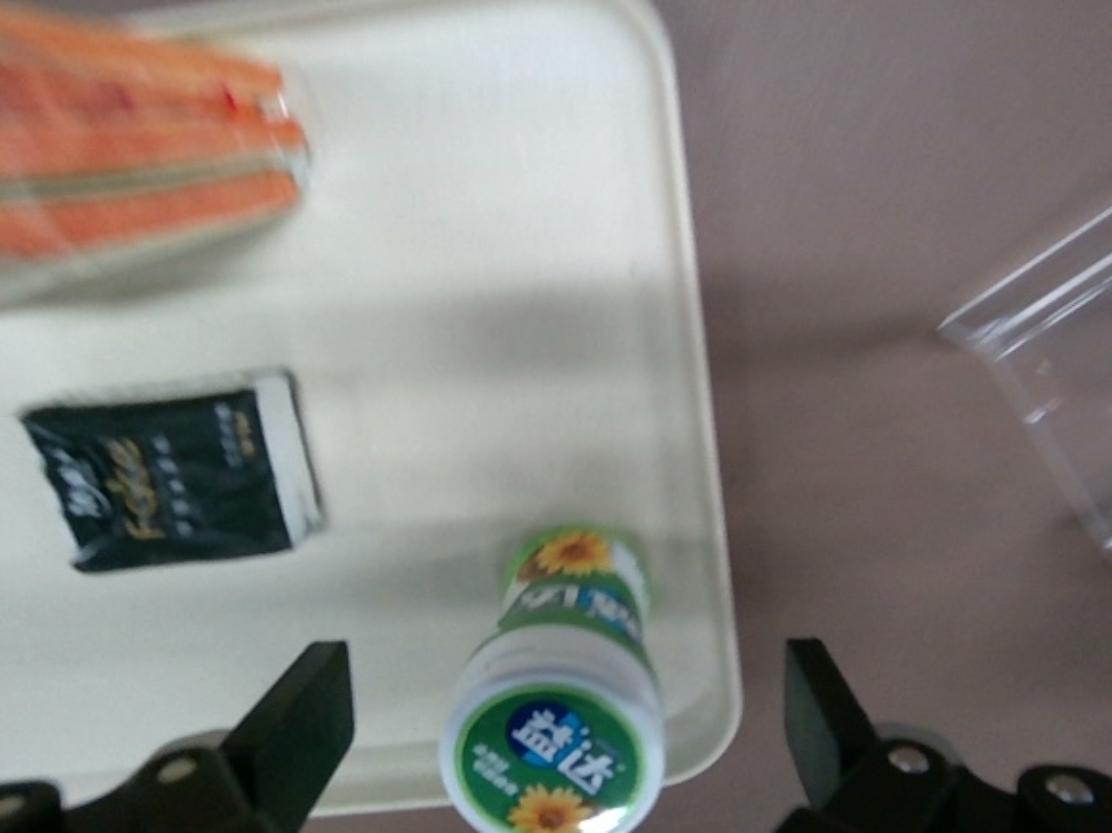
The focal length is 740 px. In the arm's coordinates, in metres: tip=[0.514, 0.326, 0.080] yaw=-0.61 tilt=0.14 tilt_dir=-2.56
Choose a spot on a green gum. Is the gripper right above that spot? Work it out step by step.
Green gum: at (557, 719)
Where the gripper would land: (606, 483)
Offset right in the picture ~ -0.006 m
Offset up in the picture ~ -0.025 m
Picture right, in the arm's axes = (cos(yaw), sin(yaw)) = (cos(-0.61), sin(-0.61)) = (0.820, -0.573)
Picture up, in the arm's axes = (-sin(yaw), cos(yaw)) = (0.573, 0.820)
Move = offset right * picture right + offset up * picture up = -0.006 * (0.820, -0.573) + (-0.025) * (0.573, 0.820) = (-0.019, -0.017) m
Target = tip + move = (0.514, 0.326) + (-0.019, -0.017) = (0.495, 0.309) m
Length of the move = sqrt((-0.019)**2 + (-0.017)**2) = 0.025 m
Lined up (within 0.02 m)? 0.025 >= 0.02, so no
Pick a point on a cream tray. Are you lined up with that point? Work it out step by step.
Cream tray: at (481, 163)
Where the gripper would land: (606, 483)
Offset right in the picture ~ -0.035 m
Offset up in the picture ~ 0.102 m
Picture right, in the arm's axes = (cos(yaw), sin(yaw)) = (cos(-0.61), sin(-0.61)) = (0.820, -0.573)
Picture up, in the arm's axes = (-sin(yaw), cos(yaw)) = (0.573, 0.820)
Move = offset right * picture right + offset up * picture up = -0.035 * (0.820, -0.573) + 0.102 * (0.573, 0.820) = (0.030, 0.104) m
Target = tip + move = (0.514, 0.326) + (0.030, 0.104) = (0.544, 0.430) m
Length of the move = sqrt(0.030**2 + 0.104**2) = 0.108 m
Lined up (within 0.02 m)? 0.108 >= 0.02, so no
